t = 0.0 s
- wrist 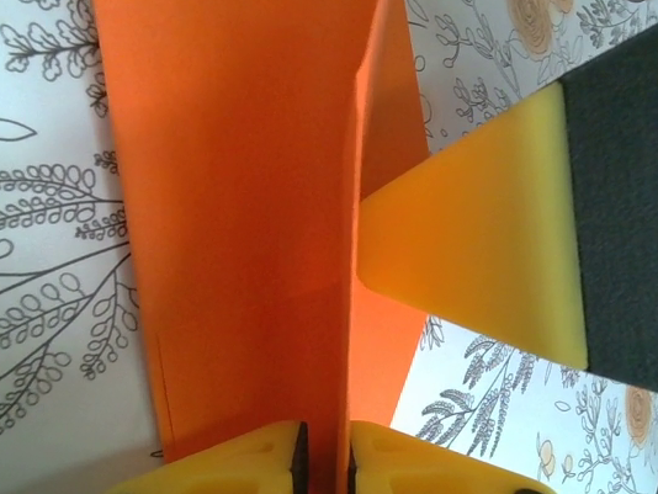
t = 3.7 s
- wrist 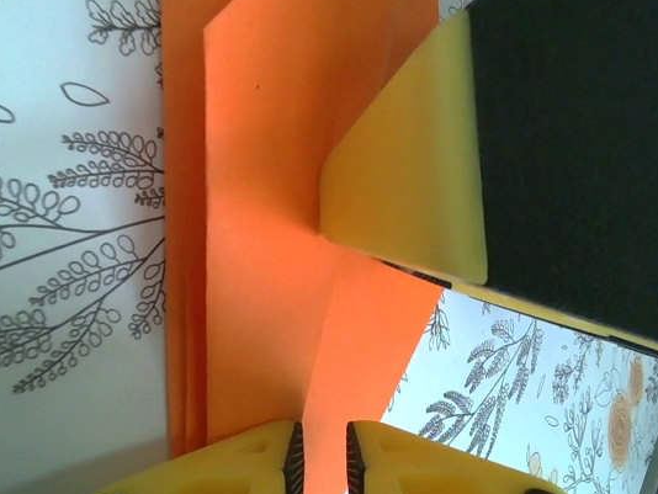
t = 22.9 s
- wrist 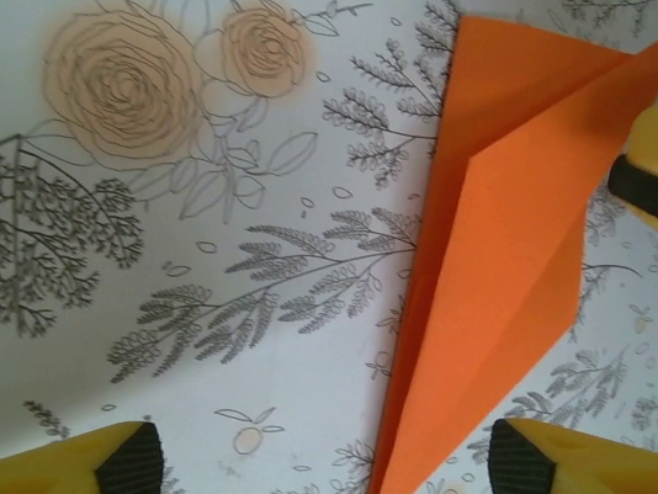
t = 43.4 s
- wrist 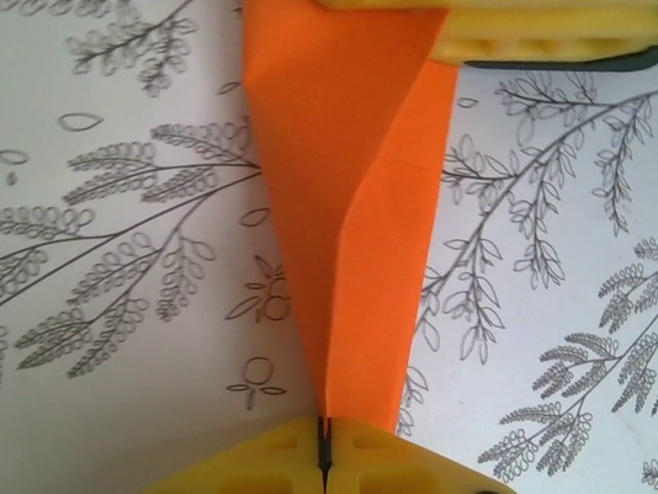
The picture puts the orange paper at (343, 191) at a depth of 9.3 cm.
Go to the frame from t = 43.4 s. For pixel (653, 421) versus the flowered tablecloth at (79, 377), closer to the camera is the flowered tablecloth at (79, 377).
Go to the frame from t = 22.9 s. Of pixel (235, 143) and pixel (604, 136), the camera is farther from pixel (604, 136).
